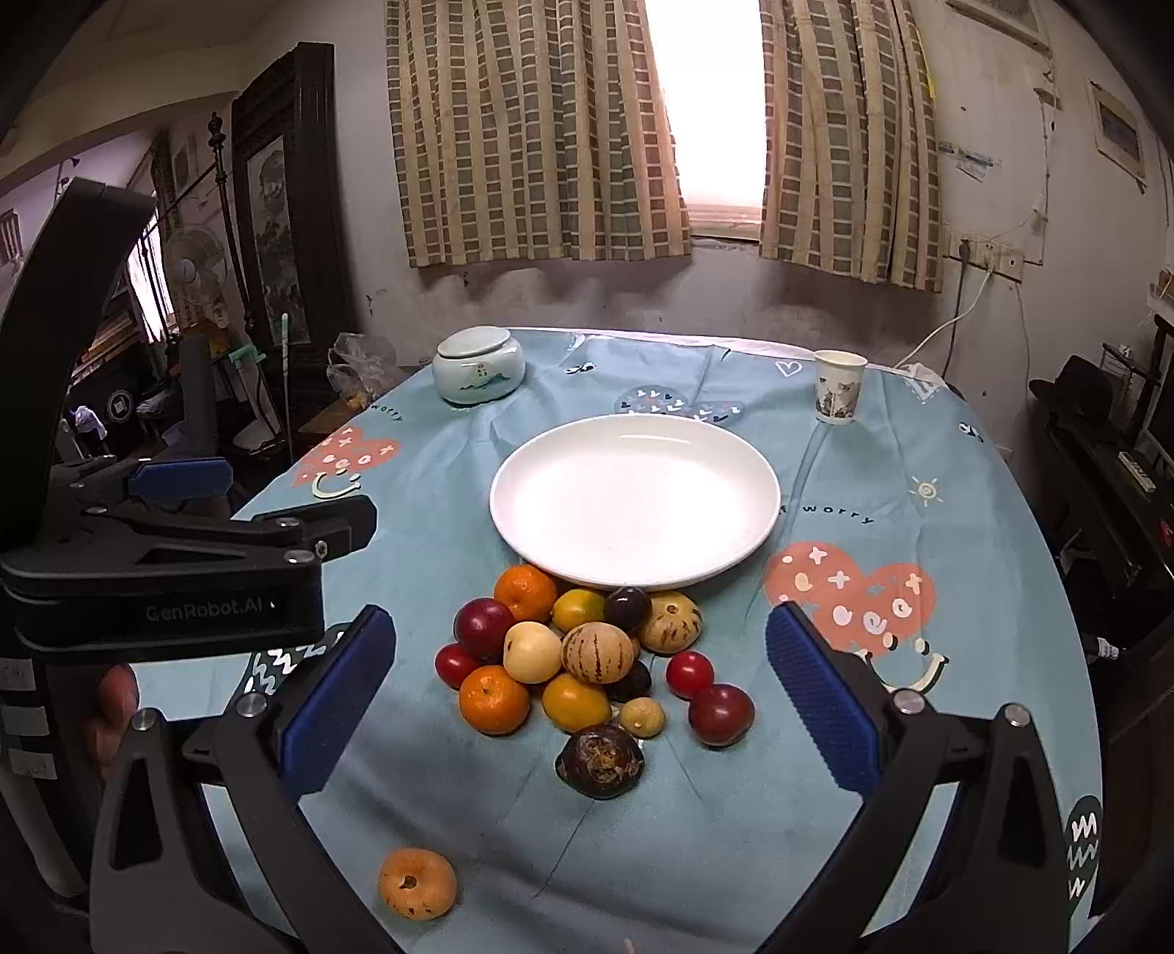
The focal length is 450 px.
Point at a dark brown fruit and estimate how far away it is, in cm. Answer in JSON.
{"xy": [600, 760], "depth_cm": 21.1}
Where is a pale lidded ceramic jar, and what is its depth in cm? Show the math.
Position in the image: (479, 365)
Edges: (433, 374), (523, 356)
Apparent size = sqrt((523 - 433)^2 + (374 - 356)^2) = 92 px
Actual size ≈ 13.0 cm
Distance = focal length * actual size / apparent size = 450 * 13.0 / 92 = 63.6 cm
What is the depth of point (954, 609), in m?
0.263
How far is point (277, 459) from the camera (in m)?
1.797
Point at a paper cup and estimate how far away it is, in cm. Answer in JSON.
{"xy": [839, 387], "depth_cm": 47.3}
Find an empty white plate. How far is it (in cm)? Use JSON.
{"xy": [635, 566], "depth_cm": 35.0}
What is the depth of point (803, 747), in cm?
21.9
